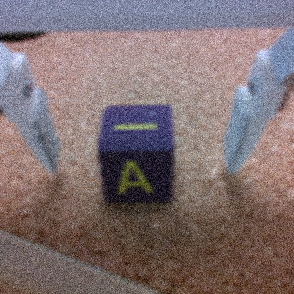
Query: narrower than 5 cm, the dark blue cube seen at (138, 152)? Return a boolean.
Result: True
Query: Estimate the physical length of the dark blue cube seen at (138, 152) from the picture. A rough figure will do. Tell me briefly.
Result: The longest side of the dark blue cube seen at (138, 152) is approximately 5 cm.
